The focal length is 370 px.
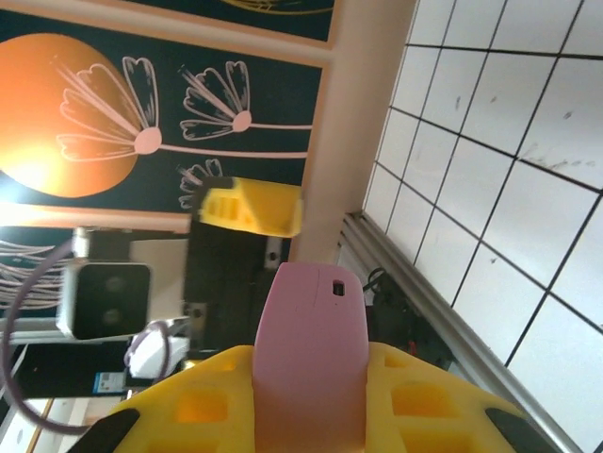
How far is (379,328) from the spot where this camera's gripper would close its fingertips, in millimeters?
446

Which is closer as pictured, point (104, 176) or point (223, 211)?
point (223, 211)

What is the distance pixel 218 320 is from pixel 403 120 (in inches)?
19.61

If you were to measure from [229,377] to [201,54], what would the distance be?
654 millimetres

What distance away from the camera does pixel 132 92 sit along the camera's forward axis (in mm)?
621

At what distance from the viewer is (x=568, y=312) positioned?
330 mm

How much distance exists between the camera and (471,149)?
1.498 feet

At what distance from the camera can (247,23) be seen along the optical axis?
617 millimetres

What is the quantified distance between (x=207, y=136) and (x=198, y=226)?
1.638 feet

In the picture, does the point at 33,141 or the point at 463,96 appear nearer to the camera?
the point at 463,96

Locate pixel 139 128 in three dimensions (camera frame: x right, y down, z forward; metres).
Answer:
(-0.282, -0.178, 0.648)

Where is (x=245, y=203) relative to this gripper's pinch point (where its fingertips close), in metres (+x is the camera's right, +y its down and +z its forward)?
(-0.028, -0.047, 0.082)

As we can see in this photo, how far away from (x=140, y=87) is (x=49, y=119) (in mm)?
158

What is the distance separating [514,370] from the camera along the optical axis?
15.01 inches

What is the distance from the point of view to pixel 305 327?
84 millimetres

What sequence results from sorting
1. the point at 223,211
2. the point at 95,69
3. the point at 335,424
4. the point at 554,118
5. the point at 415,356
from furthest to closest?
the point at 95,69, the point at 415,356, the point at 554,118, the point at 223,211, the point at 335,424

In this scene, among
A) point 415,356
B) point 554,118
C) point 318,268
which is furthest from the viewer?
point 415,356

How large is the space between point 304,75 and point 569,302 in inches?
21.28

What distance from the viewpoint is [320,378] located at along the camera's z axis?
0.248ft

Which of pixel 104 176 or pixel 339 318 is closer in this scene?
pixel 339 318

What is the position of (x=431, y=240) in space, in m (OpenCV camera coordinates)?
(0.184, 0.014, 0.527)

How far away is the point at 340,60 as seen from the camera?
2.212 feet

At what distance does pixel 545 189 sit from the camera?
0.357 meters

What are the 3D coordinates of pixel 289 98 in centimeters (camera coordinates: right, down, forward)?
(-2.1, -24.3, 68.6)

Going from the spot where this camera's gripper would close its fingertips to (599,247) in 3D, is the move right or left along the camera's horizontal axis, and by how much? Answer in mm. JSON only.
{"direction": "right", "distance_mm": 247}

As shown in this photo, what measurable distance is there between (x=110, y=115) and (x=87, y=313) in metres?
0.539

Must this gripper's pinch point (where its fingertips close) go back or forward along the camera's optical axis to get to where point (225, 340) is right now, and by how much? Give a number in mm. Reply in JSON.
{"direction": "forward", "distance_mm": 138}
